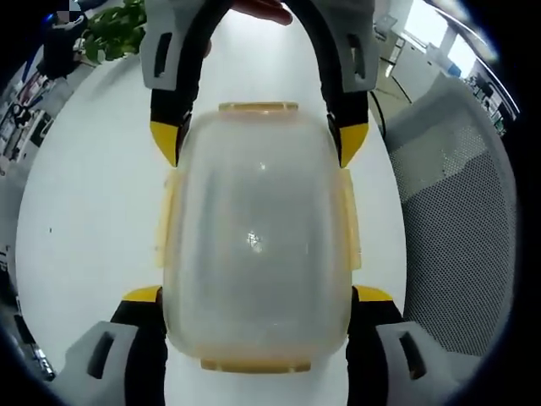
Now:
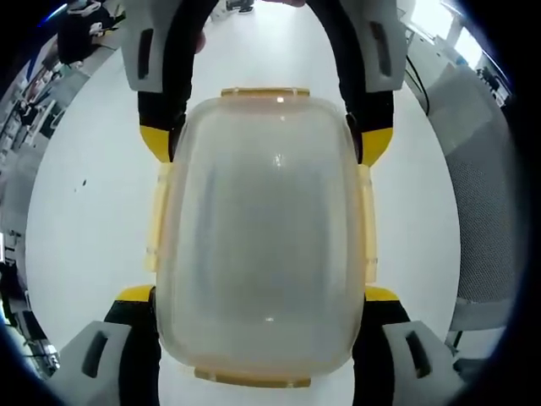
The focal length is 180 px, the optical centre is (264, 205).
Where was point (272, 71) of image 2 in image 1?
hidden
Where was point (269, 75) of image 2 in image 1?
hidden
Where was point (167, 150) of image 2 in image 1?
moved
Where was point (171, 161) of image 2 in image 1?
moved
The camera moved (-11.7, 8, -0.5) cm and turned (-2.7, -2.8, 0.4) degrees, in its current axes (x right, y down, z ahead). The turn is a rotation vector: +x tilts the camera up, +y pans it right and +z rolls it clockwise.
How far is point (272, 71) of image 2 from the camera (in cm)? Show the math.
Match in image 1: hidden, so can't triangulate
Depth ≈ 21.1 cm
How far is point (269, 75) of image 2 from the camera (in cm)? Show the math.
Match in image 1: hidden, so can't triangulate
Depth ≈ 20.8 cm
